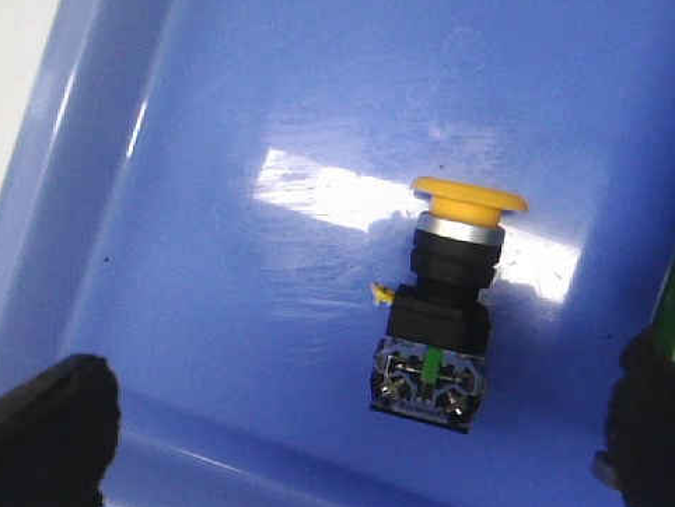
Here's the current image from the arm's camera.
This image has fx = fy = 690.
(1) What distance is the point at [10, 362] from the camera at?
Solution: 229mm.
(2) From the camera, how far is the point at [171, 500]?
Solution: 229mm.
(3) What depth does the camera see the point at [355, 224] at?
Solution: 230mm.
